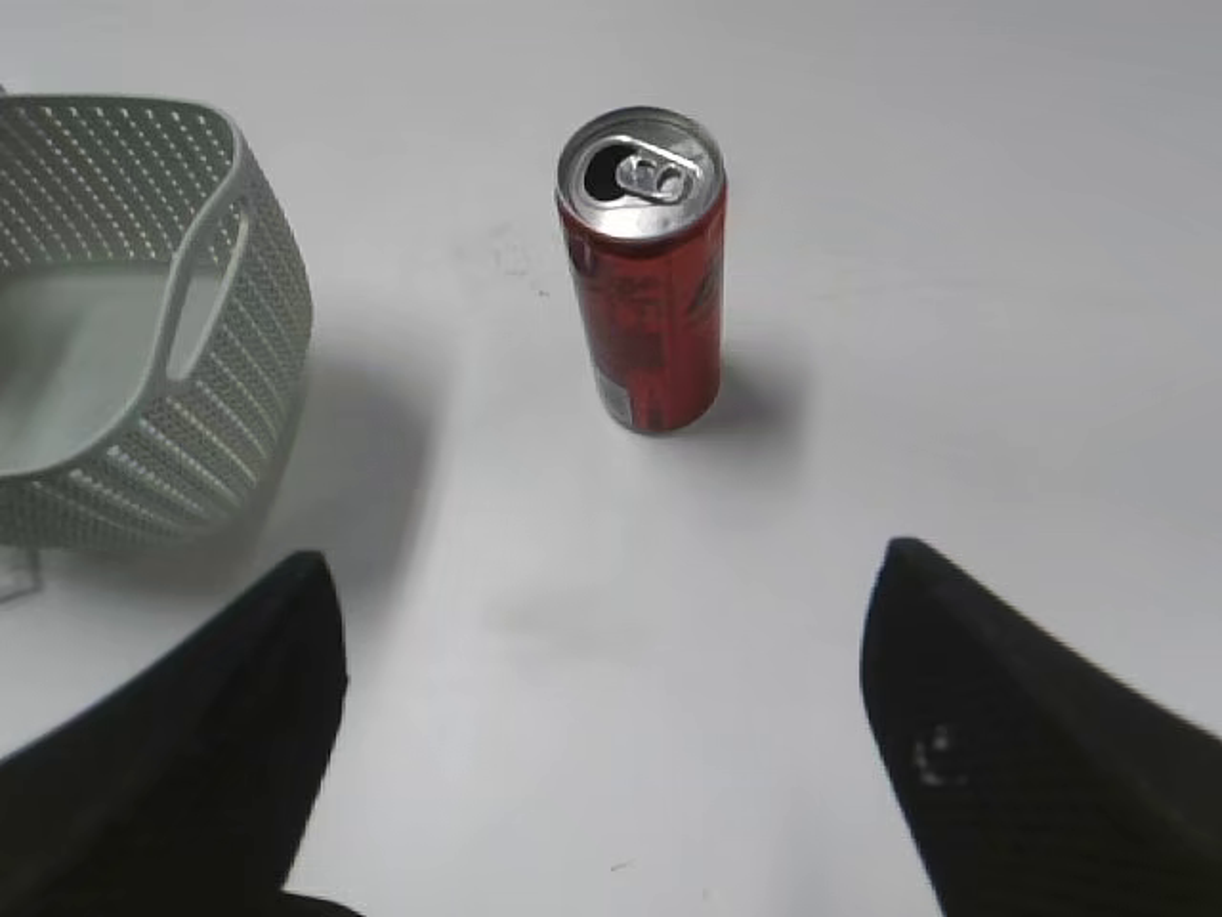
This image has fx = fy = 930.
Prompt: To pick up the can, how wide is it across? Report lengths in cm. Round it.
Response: 5 cm

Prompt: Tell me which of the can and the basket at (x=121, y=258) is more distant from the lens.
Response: The basket

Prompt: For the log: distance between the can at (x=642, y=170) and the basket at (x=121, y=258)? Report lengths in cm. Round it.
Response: 24 cm

